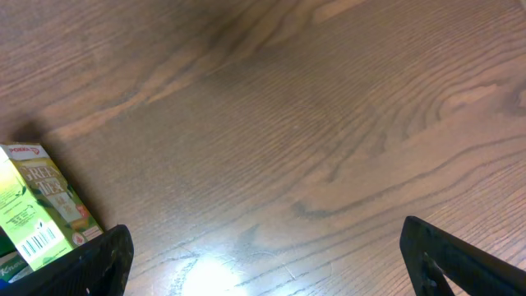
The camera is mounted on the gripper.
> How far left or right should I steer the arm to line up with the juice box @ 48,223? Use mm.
190 left
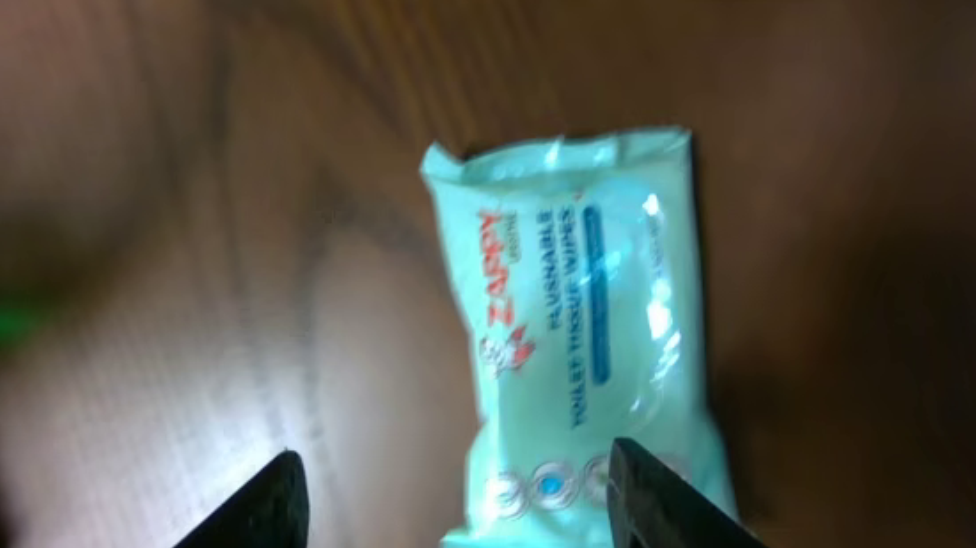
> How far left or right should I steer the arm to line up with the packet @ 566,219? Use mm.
35 right
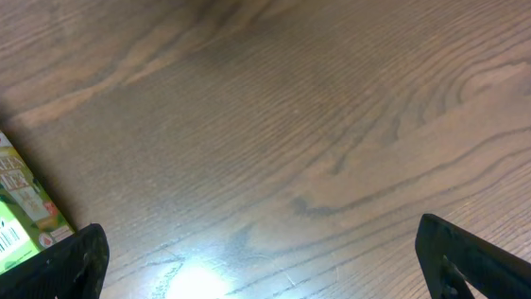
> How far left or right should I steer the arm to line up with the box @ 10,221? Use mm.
190 left
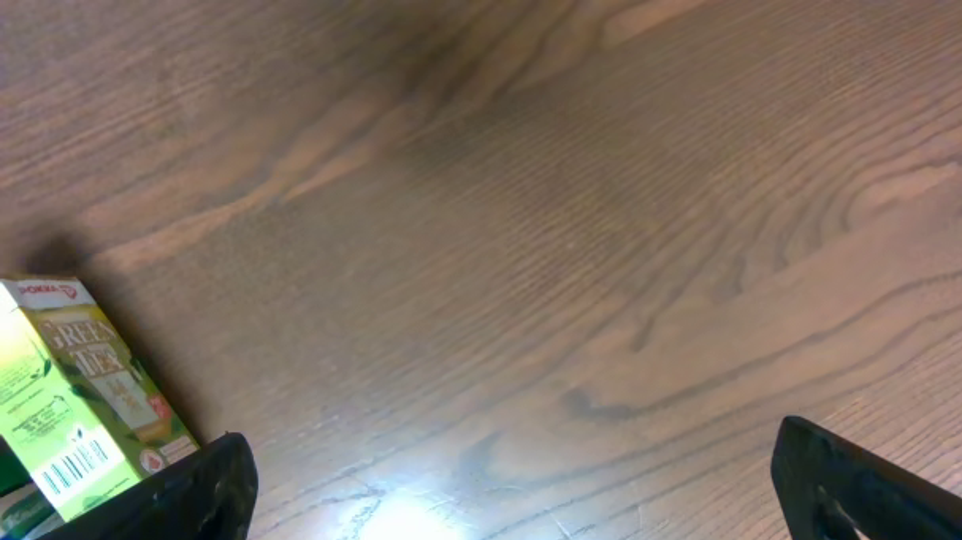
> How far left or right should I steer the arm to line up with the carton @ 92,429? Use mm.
191 left
